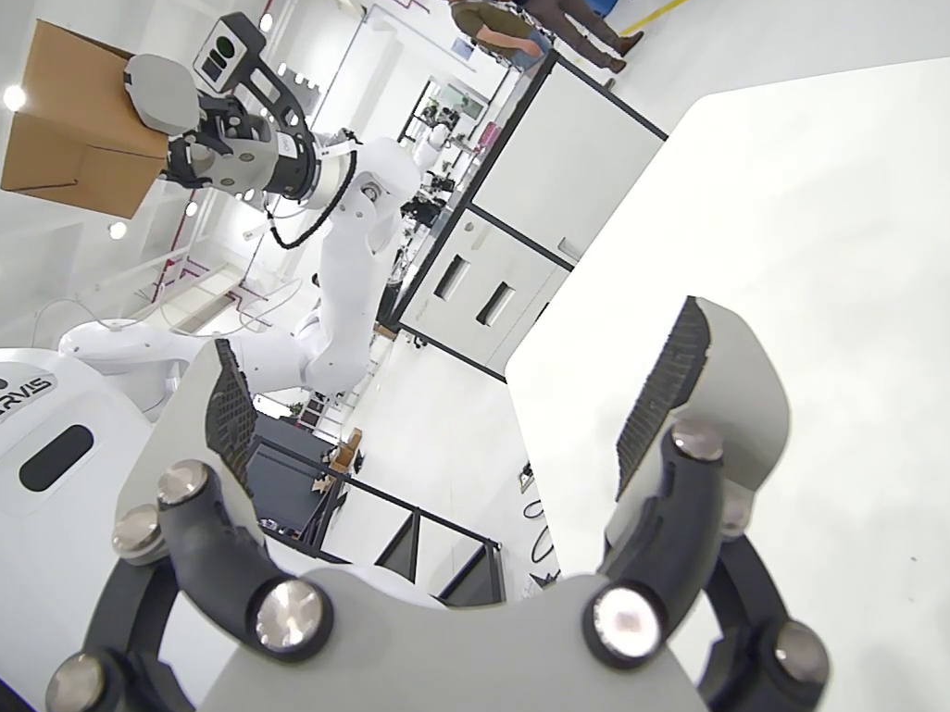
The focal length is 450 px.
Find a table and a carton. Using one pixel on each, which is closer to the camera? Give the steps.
Table: at (819, 233), depth ≈ 39.1 cm
Carton: at (74, 121), depth ≈ 26.5 cm
Compare the depths: 26.5 < 39.1
Closer: carton
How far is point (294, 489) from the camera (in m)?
3.405
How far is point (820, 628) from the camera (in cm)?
24.3
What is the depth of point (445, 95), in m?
5.489
